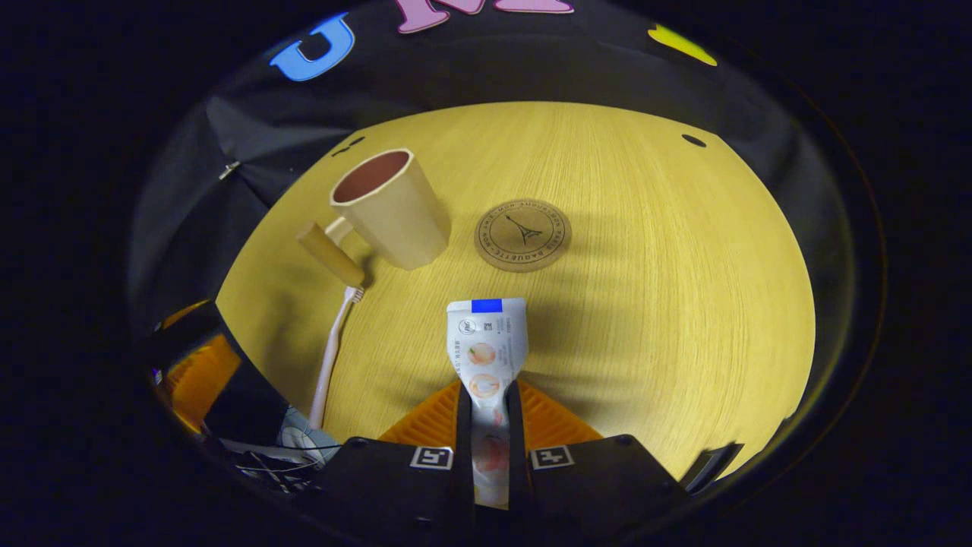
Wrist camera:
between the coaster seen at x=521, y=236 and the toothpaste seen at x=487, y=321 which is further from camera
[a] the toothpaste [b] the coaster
b
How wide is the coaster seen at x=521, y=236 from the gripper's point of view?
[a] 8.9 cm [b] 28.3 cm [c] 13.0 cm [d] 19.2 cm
a
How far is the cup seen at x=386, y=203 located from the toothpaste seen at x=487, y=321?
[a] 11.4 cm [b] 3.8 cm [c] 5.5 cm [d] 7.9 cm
a
